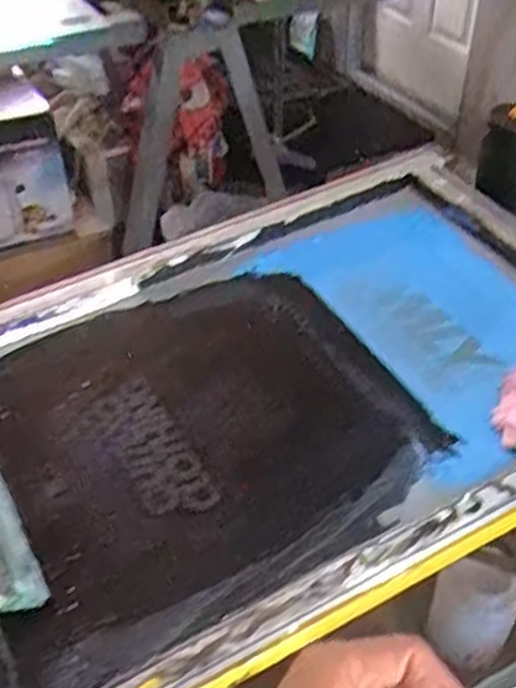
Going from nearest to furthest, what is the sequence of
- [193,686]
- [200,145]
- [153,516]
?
1. [193,686]
2. [153,516]
3. [200,145]

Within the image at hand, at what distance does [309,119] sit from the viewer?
8.495 ft

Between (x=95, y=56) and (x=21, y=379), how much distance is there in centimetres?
138.3

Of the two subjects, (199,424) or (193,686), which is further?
(199,424)

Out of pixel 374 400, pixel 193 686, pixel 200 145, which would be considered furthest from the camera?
pixel 200 145

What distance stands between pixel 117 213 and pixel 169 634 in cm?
165.3

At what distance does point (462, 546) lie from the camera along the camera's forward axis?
24.80 inches

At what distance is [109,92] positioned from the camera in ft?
7.184

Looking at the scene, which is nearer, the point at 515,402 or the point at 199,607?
the point at 199,607

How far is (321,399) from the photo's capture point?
0.797m

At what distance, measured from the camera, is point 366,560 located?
0.613 metres

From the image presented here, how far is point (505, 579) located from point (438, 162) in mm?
763

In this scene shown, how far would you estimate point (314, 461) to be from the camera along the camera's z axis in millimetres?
732

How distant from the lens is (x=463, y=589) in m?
1.375

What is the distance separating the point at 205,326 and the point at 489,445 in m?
0.347

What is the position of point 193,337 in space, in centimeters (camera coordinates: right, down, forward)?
(-7.2, -0.5, 88.0)

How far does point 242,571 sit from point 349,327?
33.1cm

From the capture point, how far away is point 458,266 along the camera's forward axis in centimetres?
89.3

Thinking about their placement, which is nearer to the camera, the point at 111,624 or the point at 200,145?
the point at 111,624

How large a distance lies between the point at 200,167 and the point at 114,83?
0.300 metres

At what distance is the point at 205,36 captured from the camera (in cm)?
171.2

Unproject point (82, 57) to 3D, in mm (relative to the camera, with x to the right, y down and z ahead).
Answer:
(-423, -685, 2006)

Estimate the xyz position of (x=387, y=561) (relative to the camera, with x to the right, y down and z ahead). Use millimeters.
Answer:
(105, 177, 615)
